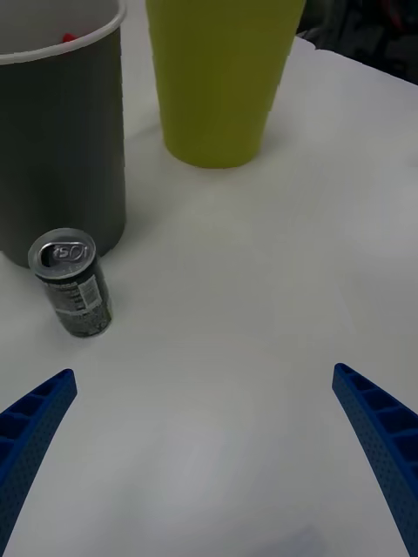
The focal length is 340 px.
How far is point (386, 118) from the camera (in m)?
0.642
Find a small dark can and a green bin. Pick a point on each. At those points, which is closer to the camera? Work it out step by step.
Small dark can: at (70, 282), depth: about 27.0 cm
Green bin: at (222, 78), depth: about 40.3 cm
Compare the depths: 27.0 < 40.3
Answer: small dark can
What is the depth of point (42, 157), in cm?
26.7
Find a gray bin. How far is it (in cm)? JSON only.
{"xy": [61, 148], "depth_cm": 27.0}
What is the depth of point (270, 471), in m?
0.287
